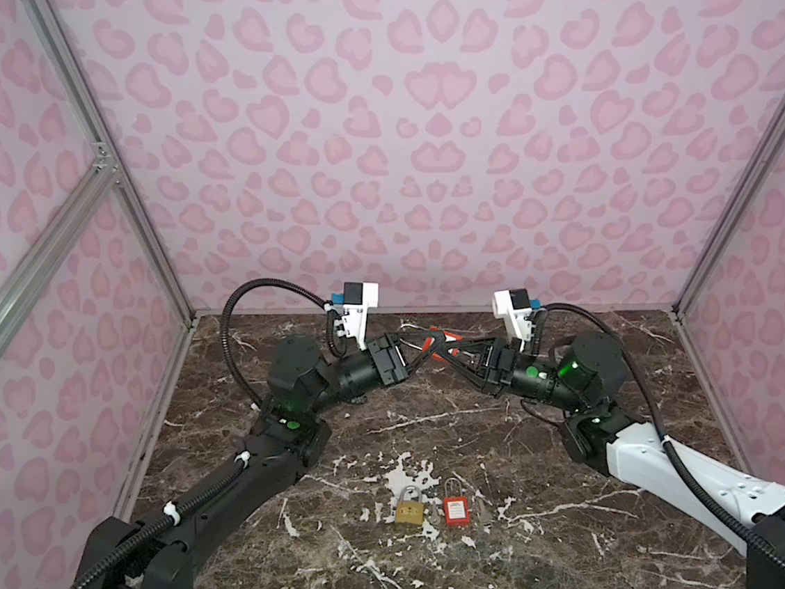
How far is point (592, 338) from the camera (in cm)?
61.7
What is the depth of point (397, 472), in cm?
96.8
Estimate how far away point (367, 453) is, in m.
0.99
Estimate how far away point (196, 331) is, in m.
1.21
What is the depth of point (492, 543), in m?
0.88
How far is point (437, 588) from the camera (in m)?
0.84
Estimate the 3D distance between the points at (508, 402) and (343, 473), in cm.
36.2
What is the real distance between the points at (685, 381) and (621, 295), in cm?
25.5
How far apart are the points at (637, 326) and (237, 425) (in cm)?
90.6
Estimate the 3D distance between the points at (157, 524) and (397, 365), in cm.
31.2
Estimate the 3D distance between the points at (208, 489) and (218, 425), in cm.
55.4
